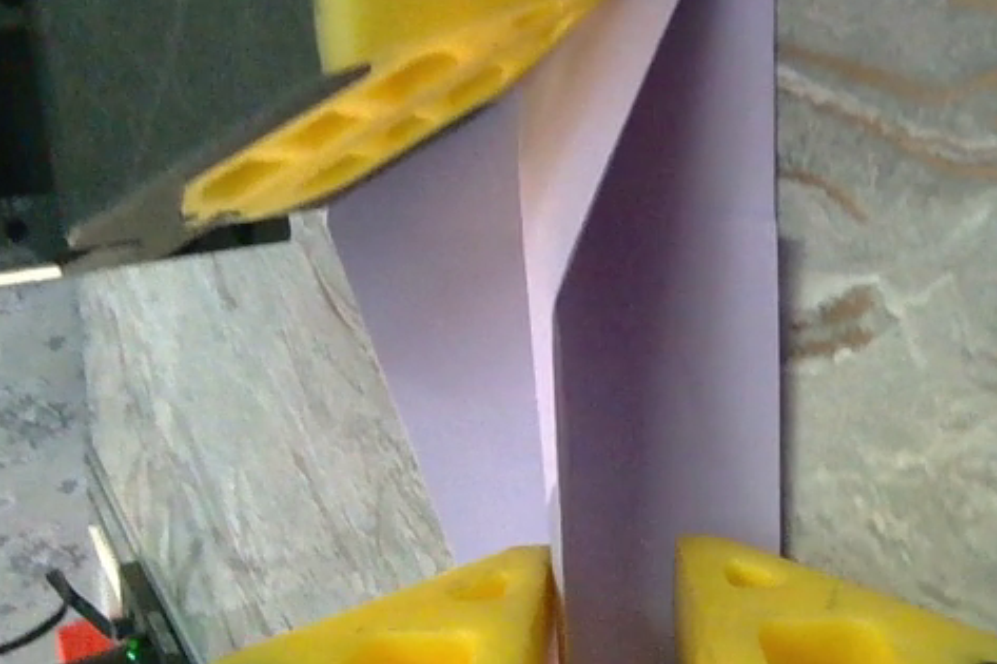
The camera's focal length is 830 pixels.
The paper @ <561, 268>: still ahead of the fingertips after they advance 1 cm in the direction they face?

yes

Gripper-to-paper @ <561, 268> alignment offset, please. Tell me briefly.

That's 0.7 cm to the left and 2.7 cm up.

